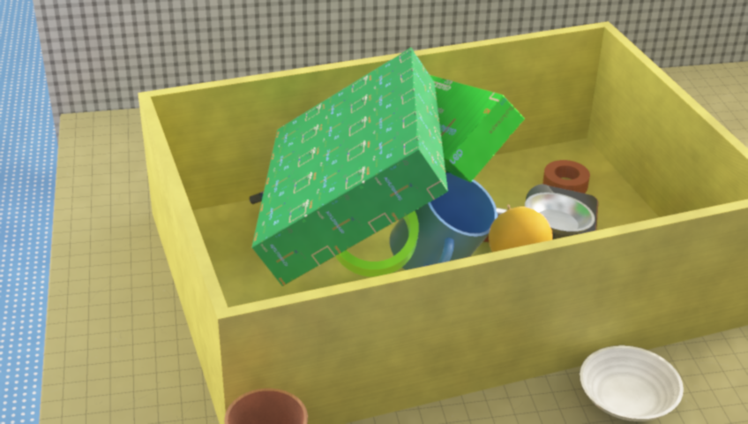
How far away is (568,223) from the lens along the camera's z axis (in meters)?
1.25

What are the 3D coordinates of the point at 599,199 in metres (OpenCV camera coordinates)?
(0.283, -0.016, 1.424)

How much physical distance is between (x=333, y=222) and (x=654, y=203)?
1.690ft

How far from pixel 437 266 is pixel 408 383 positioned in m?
0.14

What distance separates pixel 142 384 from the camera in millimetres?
1154

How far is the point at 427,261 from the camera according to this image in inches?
47.76

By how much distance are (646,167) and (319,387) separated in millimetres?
555

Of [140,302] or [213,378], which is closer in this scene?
[213,378]

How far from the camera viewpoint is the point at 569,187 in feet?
4.64

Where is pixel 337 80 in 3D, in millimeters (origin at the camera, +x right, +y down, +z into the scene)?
(-44, -156, 1351)

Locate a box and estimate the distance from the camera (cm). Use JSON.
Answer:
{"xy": [351, 168], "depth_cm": 108.3}

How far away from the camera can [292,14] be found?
5.053ft

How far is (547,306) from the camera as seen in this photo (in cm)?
111.7

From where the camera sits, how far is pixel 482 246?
52.83 inches

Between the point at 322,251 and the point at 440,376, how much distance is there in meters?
0.18

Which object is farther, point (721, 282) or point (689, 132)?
point (689, 132)

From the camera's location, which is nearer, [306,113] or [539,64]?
[306,113]

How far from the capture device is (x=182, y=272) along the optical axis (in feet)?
3.90
